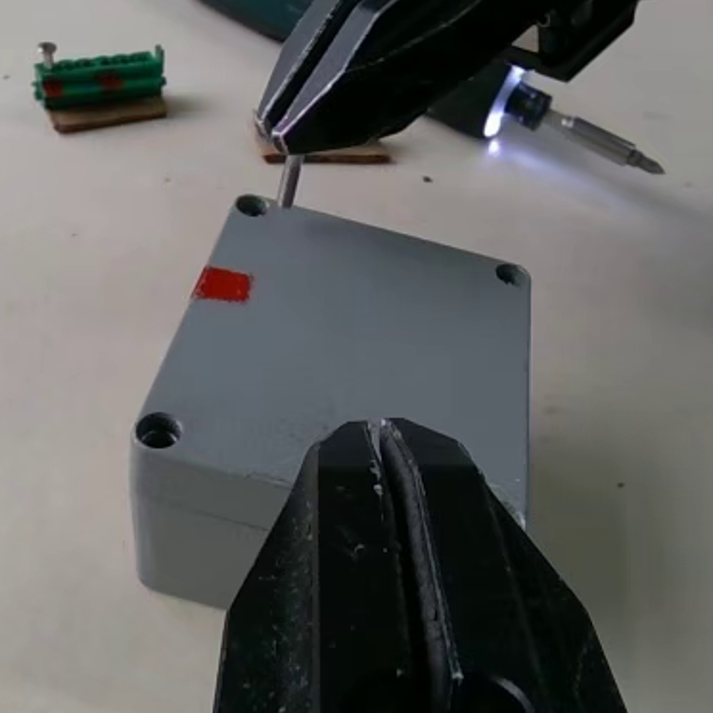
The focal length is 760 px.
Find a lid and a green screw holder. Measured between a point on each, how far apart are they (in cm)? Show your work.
Lid: at (344, 332), depth ≈ 15.3 cm
Green screw holder: at (98, 83), depth ≈ 27.0 cm
Difference in the image plane ≈ 12.8 cm
Depth difference = 27.0 - 15.3 = 11.7 cm
Distance = √(difference in the image plane² + depth difference²) = √(12.8² + 11.7²) = 17.3 cm
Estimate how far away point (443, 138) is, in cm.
30.9
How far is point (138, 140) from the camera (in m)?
0.276
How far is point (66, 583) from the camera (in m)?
0.169
